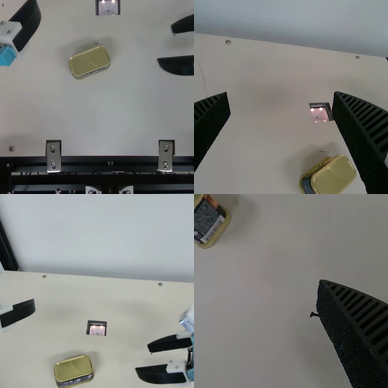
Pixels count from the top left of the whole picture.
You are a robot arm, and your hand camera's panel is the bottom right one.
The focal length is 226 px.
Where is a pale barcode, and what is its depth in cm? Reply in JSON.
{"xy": [212, 230], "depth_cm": 25.4}
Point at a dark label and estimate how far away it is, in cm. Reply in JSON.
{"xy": [198, 221], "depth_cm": 23.4}
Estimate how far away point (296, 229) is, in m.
0.22
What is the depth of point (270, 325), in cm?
19.9
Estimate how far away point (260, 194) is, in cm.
25.5
